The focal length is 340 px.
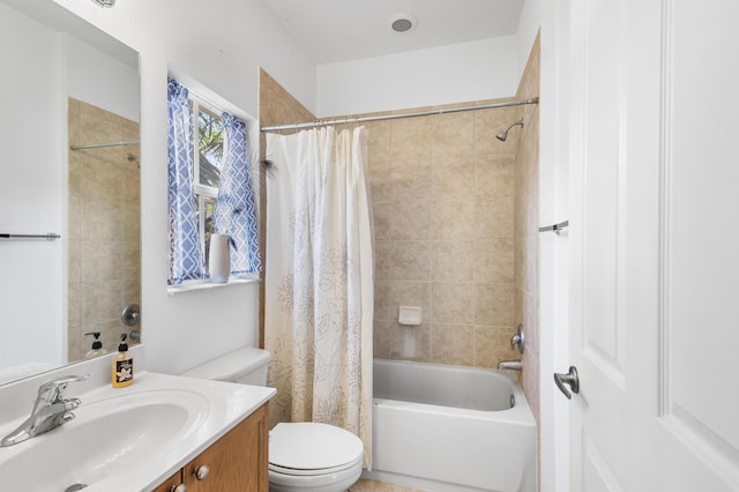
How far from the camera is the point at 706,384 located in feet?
1.39

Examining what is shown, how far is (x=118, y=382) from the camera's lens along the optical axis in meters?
1.10

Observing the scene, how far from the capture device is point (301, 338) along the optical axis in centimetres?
184

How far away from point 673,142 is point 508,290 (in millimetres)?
1906

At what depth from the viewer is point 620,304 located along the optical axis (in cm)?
66

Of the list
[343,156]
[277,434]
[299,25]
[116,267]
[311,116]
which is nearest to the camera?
[116,267]

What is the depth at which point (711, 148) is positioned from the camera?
42cm

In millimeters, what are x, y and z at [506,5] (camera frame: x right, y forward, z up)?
(798, 1979, 1405)

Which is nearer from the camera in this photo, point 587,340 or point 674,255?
point 674,255

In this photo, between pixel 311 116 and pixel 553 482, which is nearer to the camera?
pixel 553 482

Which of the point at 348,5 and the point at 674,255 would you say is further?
the point at 348,5

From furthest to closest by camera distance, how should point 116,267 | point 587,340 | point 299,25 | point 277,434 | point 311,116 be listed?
point 311,116 > point 299,25 > point 277,434 > point 116,267 > point 587,340

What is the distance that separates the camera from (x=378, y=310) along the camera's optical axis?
8.35 ft

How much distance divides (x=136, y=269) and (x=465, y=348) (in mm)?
1994

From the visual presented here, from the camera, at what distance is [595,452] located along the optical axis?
749mm

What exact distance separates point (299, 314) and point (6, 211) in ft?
3.98

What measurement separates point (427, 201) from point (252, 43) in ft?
4.74

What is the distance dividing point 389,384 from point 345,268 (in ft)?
3.72

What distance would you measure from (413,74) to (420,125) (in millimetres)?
379

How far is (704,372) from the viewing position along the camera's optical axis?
43 cm

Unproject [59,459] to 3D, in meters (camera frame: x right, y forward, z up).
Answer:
(-0.74, 0.81, -0.51)

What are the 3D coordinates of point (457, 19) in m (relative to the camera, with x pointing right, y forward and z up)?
(0.55, 2.10, 1.40)

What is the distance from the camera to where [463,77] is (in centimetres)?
237
